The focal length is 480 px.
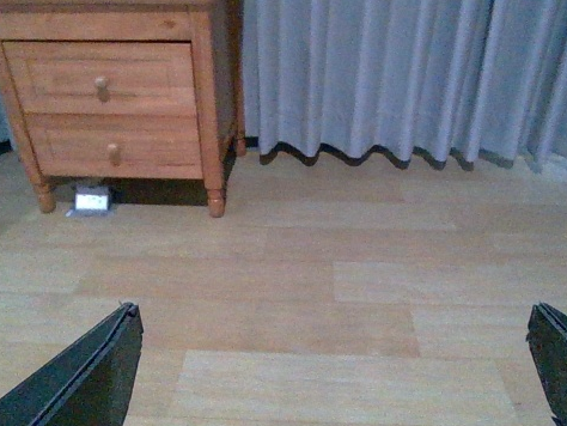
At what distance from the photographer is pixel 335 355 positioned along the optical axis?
0.789 meters

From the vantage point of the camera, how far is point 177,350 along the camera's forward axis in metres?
0.802

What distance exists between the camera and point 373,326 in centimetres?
85.1

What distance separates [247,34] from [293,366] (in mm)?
738

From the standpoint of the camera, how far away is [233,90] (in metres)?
1.100

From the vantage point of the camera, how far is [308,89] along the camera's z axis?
1.121 metres

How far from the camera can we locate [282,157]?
1.393m

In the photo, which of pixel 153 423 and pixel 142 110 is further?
pixel 142 110

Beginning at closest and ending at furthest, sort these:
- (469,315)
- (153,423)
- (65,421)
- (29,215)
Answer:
(65,421), (153,423), (469,315), (29,215)

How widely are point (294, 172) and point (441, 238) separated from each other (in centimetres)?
44.2

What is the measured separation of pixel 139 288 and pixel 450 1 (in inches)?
35.36

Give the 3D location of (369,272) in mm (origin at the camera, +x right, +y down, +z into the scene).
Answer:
(177, 123, 985)

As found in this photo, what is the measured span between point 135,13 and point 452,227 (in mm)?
818

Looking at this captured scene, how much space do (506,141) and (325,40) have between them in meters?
0.512

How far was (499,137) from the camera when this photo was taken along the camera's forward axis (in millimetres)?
1165

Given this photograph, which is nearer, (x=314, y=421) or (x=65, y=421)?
(x=65, y=421)

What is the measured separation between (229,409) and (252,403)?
3.6cm

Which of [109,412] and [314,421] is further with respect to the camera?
[314,421]

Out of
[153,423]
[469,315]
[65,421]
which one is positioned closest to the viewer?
[65,421]

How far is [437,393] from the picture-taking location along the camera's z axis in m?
0.723

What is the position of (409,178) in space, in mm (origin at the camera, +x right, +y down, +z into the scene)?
(346, -93, 1301)

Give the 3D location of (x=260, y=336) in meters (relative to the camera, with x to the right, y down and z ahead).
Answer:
(-0.040, 0.215, 0.828)

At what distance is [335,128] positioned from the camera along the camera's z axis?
1197 millimetres
